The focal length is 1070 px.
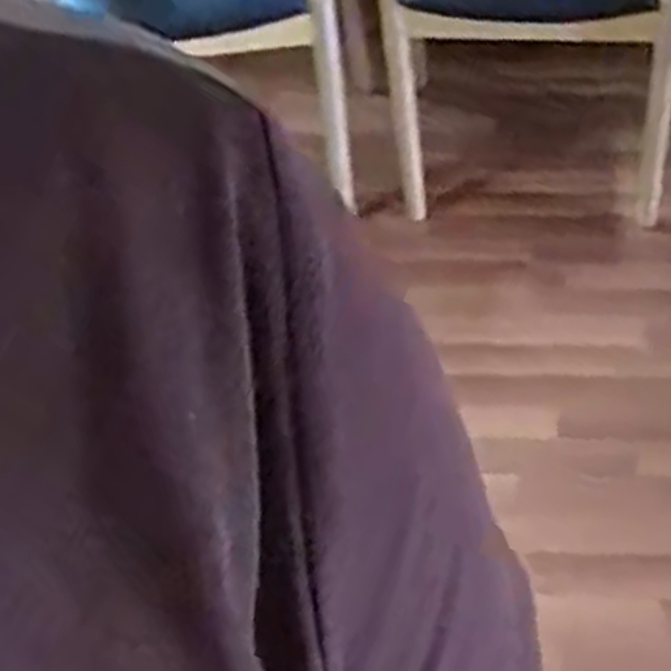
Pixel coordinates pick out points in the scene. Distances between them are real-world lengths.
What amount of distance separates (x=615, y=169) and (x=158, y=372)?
6.003 feet

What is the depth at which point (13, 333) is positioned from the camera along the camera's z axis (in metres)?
0.158

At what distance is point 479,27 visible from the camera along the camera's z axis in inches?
66.77

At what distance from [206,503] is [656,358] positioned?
61.42 inches

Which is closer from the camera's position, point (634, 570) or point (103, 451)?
point (103, 451)

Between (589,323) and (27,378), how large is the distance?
1.591 m

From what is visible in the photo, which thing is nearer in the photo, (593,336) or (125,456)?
(125,456)

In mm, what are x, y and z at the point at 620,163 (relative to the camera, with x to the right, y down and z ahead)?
(518, -314, 1887)

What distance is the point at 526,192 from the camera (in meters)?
1.975

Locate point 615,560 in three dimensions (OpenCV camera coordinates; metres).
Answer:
(0.381, 0.307, 1.426)

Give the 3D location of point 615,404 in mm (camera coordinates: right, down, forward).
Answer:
(430, 107, 1602)

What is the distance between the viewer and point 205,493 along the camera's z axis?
16.3 centimetres

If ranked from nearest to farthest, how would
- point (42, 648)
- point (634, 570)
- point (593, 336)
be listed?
1. point (42, 648)
2. point (634, 570)
3. point (593, 336)

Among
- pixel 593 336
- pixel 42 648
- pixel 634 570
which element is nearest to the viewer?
pixel 42 648

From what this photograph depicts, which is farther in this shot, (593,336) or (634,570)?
(593,336)

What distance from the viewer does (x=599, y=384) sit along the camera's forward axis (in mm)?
1635

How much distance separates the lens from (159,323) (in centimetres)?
16.3

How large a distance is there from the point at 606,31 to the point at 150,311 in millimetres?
1630

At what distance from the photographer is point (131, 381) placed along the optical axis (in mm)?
161

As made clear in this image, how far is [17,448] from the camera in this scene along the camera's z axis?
15.7cm

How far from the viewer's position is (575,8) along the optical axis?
69.55 inches
